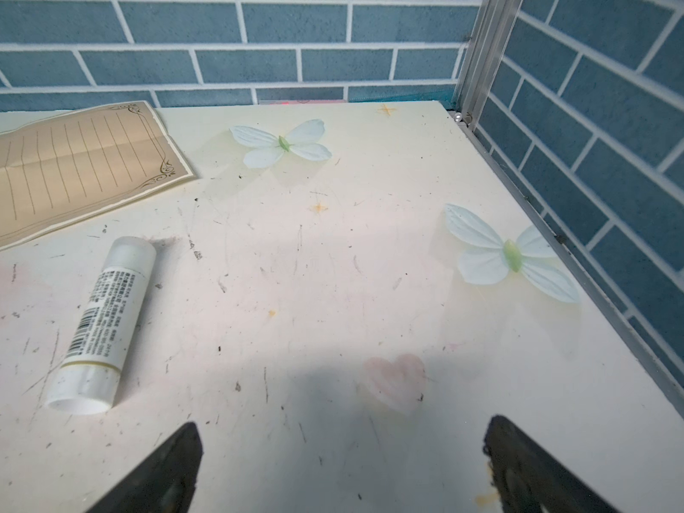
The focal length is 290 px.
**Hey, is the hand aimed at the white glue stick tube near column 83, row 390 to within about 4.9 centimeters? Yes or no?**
No

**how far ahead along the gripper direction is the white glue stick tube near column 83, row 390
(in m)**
Around 0.036 meters

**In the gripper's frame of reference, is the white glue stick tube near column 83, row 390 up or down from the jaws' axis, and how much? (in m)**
0.021 meters down

